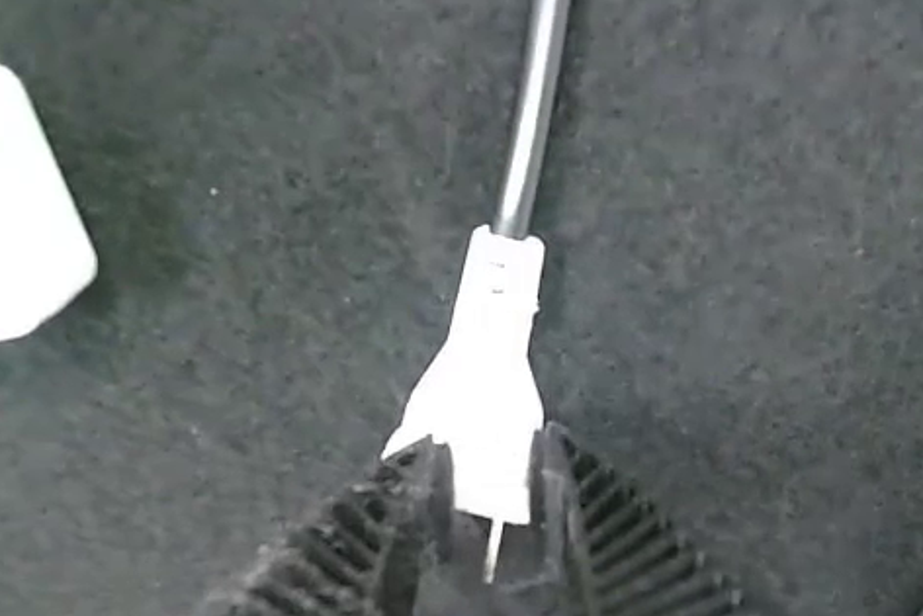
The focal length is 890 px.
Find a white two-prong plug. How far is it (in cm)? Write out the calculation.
Location: (472, 403)
Edges: (413, 394), (543, 410)
Apparent size = √((543 − 413)² + (410 − 394)²) = 131 px
Real size ≈ 1.9 cm
Distance from the camera = focal length × real size ÷ apparent size = 890 × 1.9 ÷ 131 = 12.9 cm
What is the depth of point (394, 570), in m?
0.10
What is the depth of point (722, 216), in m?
0.12
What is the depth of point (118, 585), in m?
0.14
